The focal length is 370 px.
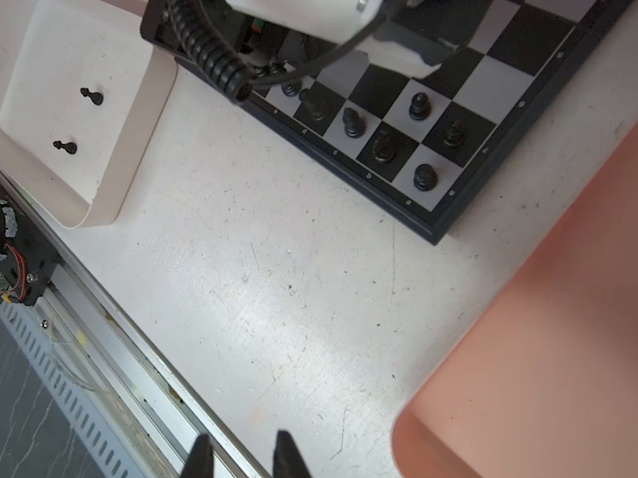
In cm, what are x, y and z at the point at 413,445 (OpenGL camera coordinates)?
(5.3, -11.5, -23.3)

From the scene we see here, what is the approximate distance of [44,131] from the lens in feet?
1.196

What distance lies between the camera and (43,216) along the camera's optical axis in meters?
0.360

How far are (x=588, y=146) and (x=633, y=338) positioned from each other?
0.316 feet

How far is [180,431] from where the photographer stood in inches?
11.61

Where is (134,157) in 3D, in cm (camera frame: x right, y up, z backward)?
(-17.4, 7.2, -31.5)

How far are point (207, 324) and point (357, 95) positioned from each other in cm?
20.0

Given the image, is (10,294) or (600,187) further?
(10,294)

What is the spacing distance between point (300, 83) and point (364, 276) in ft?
0.440

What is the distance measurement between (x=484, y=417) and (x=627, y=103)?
177 millimetres

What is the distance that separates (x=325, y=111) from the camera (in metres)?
0.255

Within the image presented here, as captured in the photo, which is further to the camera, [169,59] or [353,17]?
[169,59]

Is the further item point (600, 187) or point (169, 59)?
point (169, 59)

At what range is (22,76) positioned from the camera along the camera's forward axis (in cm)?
38.2

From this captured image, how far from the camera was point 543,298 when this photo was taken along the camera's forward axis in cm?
23.5

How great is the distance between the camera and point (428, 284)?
9.97 inches

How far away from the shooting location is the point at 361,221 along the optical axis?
0.267 m
